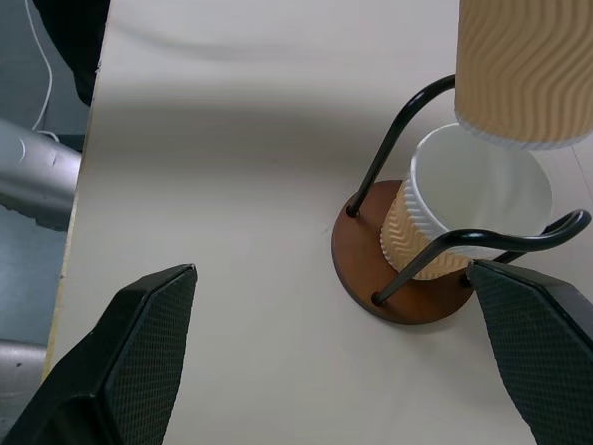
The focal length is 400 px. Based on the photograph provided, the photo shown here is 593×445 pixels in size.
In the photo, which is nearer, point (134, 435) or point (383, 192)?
point (134, 435)

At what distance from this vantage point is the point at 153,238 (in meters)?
0.26

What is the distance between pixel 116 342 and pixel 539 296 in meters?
0.08

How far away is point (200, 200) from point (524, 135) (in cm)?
19.7

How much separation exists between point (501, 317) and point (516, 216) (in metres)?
0.14

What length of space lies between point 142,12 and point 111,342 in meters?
0.35

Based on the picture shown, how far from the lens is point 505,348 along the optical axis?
88mm

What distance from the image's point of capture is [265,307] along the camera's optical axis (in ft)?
0.83

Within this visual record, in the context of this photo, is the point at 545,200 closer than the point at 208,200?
Yes

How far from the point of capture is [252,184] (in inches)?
11.10

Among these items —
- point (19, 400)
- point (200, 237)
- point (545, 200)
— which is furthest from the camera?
point (19, 400)

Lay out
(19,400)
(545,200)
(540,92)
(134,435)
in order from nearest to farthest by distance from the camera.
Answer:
(134,435) → (540,92) → (545,200) → (19,400)

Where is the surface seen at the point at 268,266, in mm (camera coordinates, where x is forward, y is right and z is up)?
(262, -18, -29)

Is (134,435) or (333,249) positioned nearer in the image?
(134,435)

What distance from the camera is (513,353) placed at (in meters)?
0.08

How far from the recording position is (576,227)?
16.1 cm

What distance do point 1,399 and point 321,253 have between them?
31.4 cm

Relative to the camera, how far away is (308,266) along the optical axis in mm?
266

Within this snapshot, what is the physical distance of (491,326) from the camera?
94 mm

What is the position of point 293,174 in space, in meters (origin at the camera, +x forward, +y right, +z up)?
(0.288, -0.002, 0.035)

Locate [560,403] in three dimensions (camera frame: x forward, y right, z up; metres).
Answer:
(0.069, 0.046, -0.032)

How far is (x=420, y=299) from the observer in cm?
25.9

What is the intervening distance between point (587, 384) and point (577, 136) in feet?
0.38
